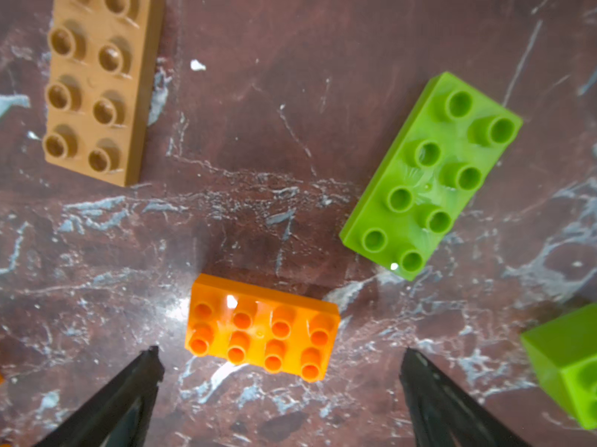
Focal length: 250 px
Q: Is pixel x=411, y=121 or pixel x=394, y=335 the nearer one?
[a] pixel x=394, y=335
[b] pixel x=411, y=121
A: [b] pixel x=411, y=121
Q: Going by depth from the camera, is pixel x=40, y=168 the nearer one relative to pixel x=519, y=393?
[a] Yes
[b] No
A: [a] Yes
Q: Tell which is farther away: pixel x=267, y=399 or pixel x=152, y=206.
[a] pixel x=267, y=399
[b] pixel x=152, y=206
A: [a] pixel x=267, y=399
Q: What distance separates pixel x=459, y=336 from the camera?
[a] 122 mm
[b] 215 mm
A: [a] 122 mm
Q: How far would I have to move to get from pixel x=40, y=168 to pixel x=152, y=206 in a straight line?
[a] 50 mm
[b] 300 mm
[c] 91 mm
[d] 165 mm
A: [a] 50 mm
